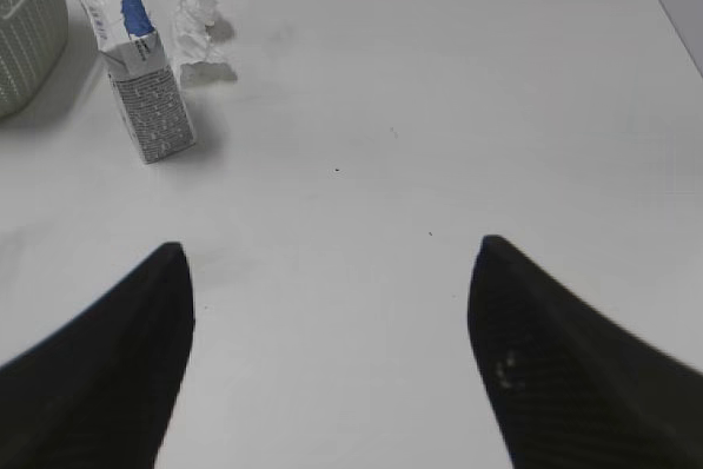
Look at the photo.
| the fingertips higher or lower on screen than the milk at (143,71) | Lower. |
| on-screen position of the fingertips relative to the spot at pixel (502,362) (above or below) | Above. |
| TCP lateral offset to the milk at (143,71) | 10.9 cm left. |
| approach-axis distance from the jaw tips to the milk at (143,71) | 24.3 cm. |
